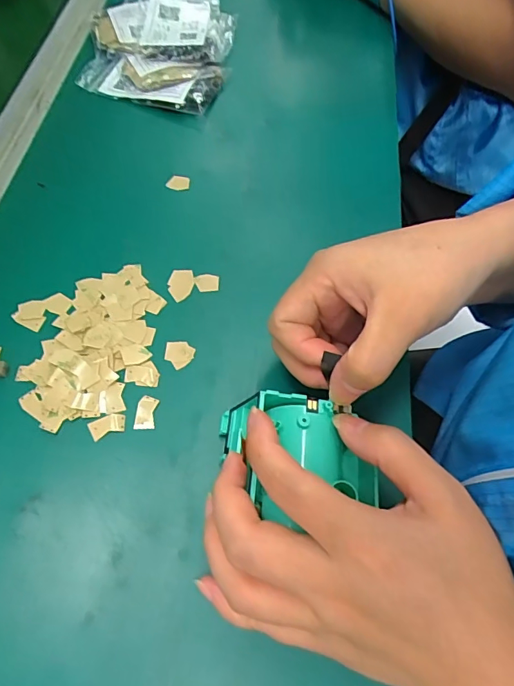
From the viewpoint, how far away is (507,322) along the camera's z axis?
0.318m

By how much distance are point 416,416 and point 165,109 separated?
13.34 inches

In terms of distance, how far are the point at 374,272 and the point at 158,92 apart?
287mm

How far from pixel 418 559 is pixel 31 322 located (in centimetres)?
25.5

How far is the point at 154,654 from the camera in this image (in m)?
0.211

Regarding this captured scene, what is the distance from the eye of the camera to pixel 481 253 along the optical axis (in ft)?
0.750

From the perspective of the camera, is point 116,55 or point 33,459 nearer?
point 33,459

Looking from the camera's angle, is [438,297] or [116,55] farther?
[116,55]

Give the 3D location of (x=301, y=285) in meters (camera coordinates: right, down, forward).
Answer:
(0.023, -0.030, 0.236)

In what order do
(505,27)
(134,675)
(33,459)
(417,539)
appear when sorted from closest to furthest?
(417,539)
(134,675)
(33,459)
(505,27)

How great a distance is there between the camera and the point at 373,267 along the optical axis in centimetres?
22.4

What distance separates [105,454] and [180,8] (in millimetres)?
432

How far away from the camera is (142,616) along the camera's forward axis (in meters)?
0.219

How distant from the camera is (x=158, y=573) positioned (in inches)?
8.93

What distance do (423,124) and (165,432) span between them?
507mm

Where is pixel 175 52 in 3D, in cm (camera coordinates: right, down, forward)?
(-7.3, -26.0, 40.4)

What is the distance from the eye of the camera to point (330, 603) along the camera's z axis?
0.184 meters

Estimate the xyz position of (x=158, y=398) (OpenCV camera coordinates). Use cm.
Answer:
(-5.9, 3.4, 27.2)

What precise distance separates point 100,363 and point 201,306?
0.076 m

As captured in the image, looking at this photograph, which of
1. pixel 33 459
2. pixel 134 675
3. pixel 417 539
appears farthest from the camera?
pixel 33 459

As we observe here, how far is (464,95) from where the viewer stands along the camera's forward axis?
529 millimetres

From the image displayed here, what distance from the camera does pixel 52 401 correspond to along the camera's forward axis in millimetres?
262

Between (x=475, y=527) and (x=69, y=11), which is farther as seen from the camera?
(x=69, y=11)
